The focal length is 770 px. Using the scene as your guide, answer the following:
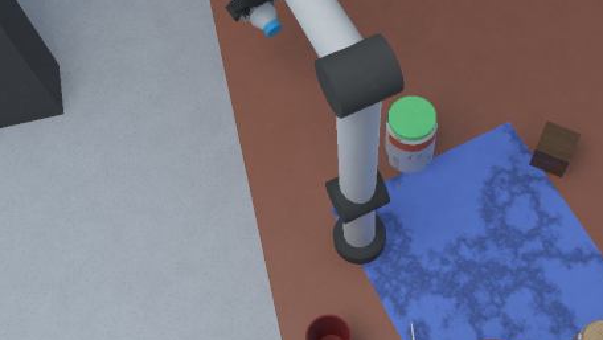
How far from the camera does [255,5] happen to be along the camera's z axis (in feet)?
4.013

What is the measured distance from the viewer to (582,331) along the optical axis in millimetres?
1099

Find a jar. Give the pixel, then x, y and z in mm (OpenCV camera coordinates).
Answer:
(410, 134), at (180, -59, 1251)

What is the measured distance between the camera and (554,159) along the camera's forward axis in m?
1.298

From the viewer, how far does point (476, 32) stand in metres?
1.489

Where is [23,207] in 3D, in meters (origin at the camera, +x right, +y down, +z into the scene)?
(-0.733, 0.097, 2.095)

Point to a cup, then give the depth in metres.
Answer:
(328, 338), 1.250 metres

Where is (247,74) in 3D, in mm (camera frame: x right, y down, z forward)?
(-102, -184, 1489)

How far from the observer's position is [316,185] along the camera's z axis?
137.4 centimetres

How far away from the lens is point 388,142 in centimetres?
131.5

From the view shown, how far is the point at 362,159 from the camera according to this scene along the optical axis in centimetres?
96.7

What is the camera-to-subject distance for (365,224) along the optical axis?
119.1 cm
